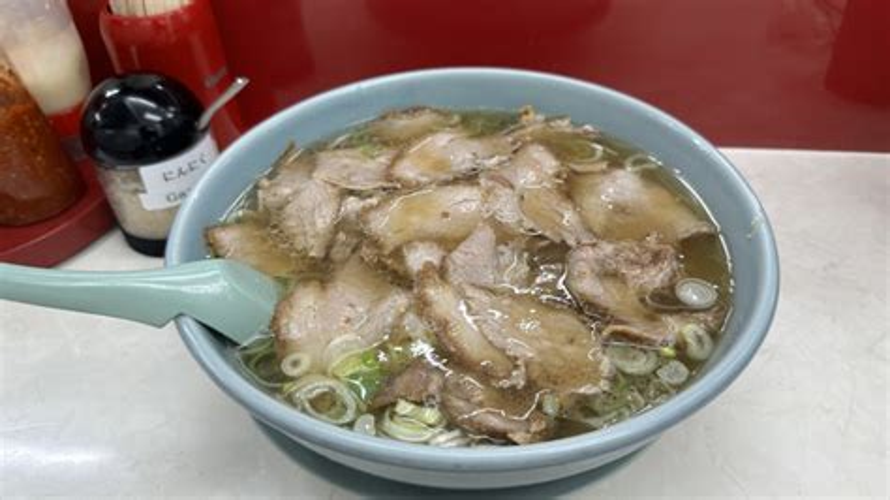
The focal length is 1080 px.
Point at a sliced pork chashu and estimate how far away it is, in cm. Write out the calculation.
Location: (633, 207)
Opposite edges: (571, 190), (714, 230)
Size in pixels = √((714 − 571)² + (230 − 190)²) = 148 px
Physical size ≈ 6.1 cm
Depth = focal length × physical size ÷ size in pixels = 1080 × 6.1 ÷ 148 = 44.5 cm
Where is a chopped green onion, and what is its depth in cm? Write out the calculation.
Location: (323, 399)
Opposite edges: (288, 388), (357, 412)
Size in pixels = √((357 − 288)² + (412 − 388)²) = 73 px
Physical size ≈ 2.6 cm
Depth = focal length × physical size ÷ size in pixels = 1080 × 2.6 ÷ 73 = 38.5 cm
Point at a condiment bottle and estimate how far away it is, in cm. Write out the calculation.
Location: (145, 151)
Opposite edges: (138, 74), (154, 254)
Size in pixels = √((154 − 138)² + (254 − 74)²) = 181 px
Physical size ≈ 8.0 cm
Depth = focal length × physical size ÷ size in pixels = 1080 × 8.0 ÷ 181 = 47.7 cm
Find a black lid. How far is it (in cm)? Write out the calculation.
Location: (139, 119)
Opposite edges: (81, 128), (201, 109)
Size in pixels = √((201 − 81)² + (128 − 109)²) = 121 px
Physical size ≈ 5.3 cm
Depth = focal length × physical size ÷ size in pixels = 1080 × 5.3 ÷ 121 = 47.3 cm
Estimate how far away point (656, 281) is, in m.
0.413
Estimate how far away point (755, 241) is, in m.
0.401
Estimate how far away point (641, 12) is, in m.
0.516
